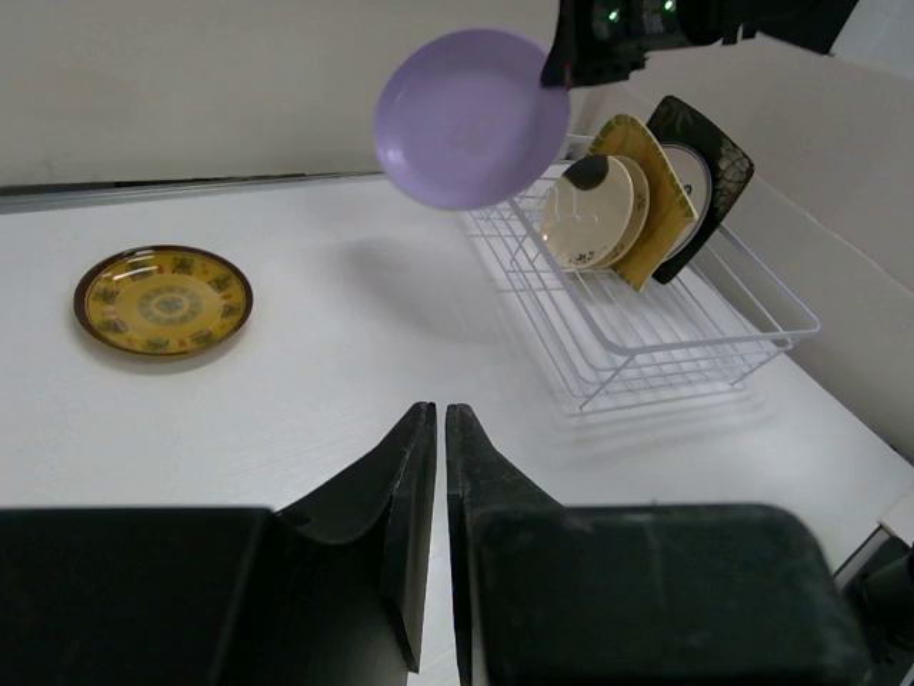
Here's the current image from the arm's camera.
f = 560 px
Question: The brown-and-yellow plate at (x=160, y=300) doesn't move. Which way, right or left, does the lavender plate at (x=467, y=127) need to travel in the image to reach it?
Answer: left

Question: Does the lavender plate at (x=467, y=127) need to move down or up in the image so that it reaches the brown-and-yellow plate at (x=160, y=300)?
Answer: down

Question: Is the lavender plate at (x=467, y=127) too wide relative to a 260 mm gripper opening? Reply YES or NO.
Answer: NO

